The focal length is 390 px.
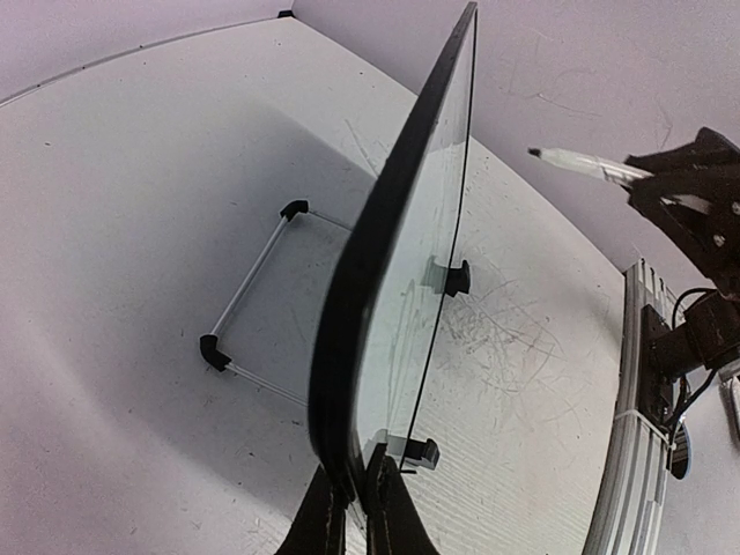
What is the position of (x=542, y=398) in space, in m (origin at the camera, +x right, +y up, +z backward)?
(0.170, -0.119, -0.328)

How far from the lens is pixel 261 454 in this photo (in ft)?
0.711

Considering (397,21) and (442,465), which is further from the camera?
(397,21)

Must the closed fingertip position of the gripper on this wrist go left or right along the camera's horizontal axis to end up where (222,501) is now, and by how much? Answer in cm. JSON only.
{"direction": "left", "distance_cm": 8.0}

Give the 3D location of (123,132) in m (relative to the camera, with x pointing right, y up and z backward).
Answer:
(-0.223, 0.130, -0.309)

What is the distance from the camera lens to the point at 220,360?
0.771ft

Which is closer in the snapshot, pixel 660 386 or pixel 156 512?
pixel 156 512

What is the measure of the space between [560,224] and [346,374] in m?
0.556

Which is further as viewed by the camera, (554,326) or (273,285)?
(554,326)

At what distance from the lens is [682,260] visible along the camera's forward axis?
0.483 meters

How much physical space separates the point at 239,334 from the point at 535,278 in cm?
32.9

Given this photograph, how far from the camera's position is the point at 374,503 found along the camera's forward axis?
0.071m

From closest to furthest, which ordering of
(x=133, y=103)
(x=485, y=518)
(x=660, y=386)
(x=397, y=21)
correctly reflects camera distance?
1. (x=485, y=518)
2. (x=133, y=103)
3. (x=660, y=386)
4. (x=397, y=21)

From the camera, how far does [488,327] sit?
0.349 metres

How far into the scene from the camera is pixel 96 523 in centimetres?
15.3

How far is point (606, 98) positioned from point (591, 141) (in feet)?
0.227

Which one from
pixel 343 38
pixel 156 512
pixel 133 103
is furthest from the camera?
pixel 343 38

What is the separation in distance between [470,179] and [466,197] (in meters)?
0.040

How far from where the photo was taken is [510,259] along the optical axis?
1.379 ft

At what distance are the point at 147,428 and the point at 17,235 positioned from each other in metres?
0.179

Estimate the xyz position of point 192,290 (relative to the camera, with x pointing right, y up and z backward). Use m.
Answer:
(-0.117, -0.014, -0.258)

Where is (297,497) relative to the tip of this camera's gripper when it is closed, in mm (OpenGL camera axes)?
(-38, -86, -116)

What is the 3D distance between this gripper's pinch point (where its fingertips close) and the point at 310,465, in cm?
15.2

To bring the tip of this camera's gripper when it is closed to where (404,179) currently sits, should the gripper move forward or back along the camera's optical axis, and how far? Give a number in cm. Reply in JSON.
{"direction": "back", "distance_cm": 2.7}

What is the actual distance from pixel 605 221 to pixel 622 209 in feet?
0.116

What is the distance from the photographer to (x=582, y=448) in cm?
31.2

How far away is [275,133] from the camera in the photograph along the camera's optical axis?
38.6 cm
